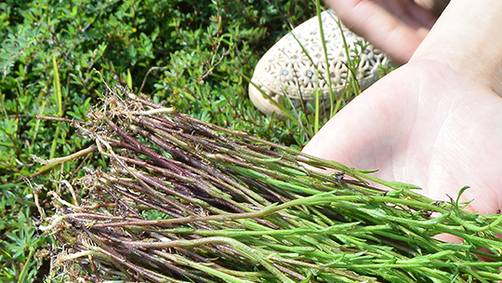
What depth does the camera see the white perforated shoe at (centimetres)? 67.0 cm
